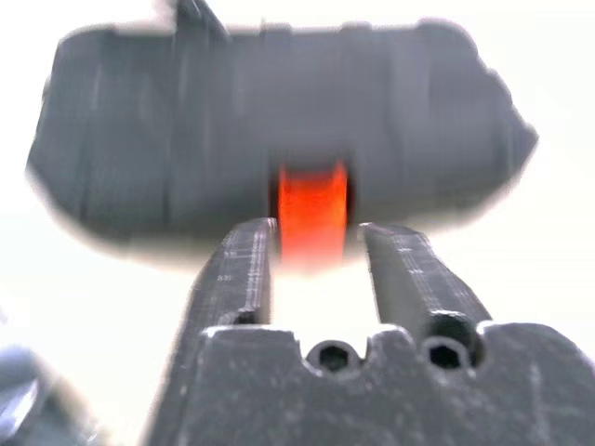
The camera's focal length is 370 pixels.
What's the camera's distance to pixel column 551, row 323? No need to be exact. approximately 0.16 m
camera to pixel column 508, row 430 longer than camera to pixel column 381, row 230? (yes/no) no
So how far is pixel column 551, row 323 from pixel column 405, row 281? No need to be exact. approximately 0.14 m
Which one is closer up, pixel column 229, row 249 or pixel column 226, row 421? pixel column 226, row 421
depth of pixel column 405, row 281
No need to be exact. approximately 0.07 m
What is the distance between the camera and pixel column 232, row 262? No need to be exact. approximately 0.08 m
